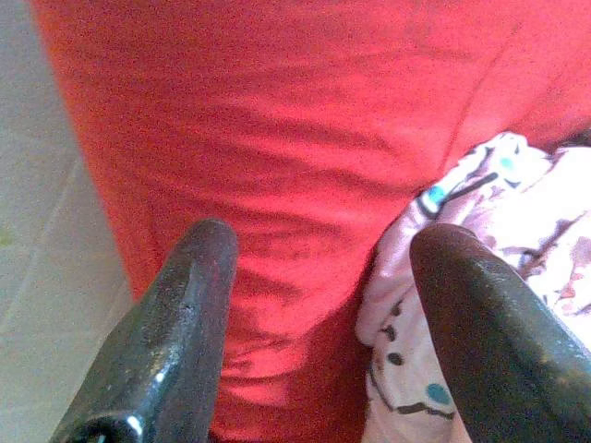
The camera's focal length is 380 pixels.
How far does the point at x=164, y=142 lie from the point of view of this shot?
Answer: approx. 210 mm
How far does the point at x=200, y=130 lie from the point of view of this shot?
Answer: approx. 205 mm
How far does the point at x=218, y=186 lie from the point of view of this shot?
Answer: approx. 236 mm
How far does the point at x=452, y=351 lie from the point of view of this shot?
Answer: approx. 80 mm
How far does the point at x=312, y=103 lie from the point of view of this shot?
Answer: approx. 211 mm
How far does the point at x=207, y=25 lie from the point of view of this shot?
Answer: approx. 164 mm
